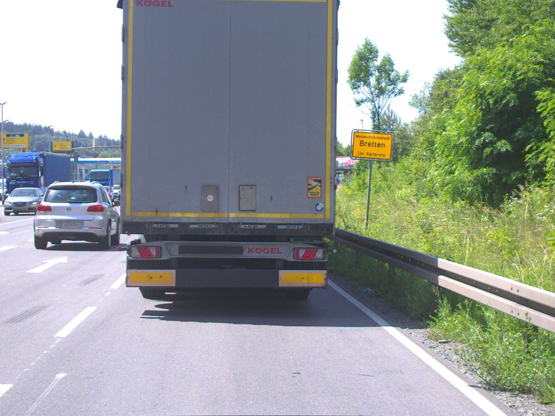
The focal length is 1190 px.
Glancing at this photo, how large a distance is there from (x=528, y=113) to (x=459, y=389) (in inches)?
791

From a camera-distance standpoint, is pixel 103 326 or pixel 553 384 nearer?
pixel 553 384

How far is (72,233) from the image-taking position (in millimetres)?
28300

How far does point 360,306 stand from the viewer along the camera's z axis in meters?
16.0

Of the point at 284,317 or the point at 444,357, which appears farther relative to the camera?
the point at 284,317

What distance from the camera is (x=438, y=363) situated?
1073 centimetres

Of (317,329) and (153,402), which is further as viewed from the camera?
(317,329)

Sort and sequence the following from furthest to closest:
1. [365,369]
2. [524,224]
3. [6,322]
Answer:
[524,224]
[6,322]
[365,369]

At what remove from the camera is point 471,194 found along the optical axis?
91.8 ft

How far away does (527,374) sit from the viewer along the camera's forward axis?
921 centimetres

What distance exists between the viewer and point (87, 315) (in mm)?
14166

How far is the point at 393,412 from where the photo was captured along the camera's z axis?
836cm

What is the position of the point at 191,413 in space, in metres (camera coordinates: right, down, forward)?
(-0.59, 1.41, 8.17)

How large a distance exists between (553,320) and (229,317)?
576cm

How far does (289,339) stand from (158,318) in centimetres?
233

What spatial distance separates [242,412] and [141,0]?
6.77 metres

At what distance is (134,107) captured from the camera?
45.1ft

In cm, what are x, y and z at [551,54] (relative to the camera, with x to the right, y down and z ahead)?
(648, -361, 2816)

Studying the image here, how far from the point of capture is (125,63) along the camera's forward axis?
44.9 feet

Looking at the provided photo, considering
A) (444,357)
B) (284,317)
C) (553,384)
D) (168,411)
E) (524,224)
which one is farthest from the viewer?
(524,224)

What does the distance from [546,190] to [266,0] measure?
1330 centimetres

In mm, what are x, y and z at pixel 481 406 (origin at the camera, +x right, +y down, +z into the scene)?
(1460, 1415, 8533)

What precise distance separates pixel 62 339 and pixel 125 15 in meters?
3.86
